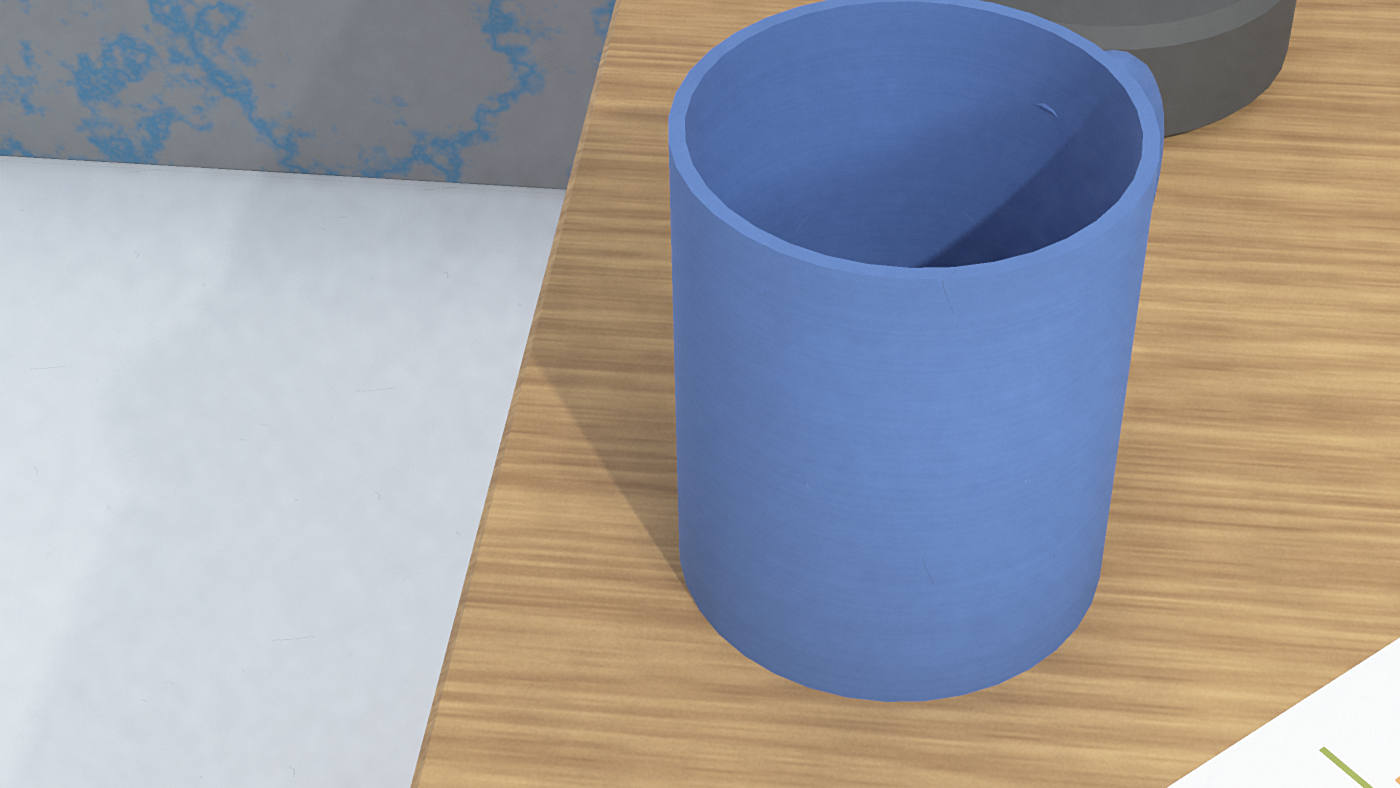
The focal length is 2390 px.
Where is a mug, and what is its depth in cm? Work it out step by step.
Position in the image: (893, 397)
Edge pixels: (674, 351), (1131, 351)
Apparent size = 1131 - 674 = 457 px
Actual size ≈ 8.4 cm
Distance from the camera = focal length · actual size / apparent size = 2390 · 8.4 / 457 = 43.9 cm
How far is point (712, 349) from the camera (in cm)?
42.9
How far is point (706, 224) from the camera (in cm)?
41.2
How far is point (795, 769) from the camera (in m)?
0.452
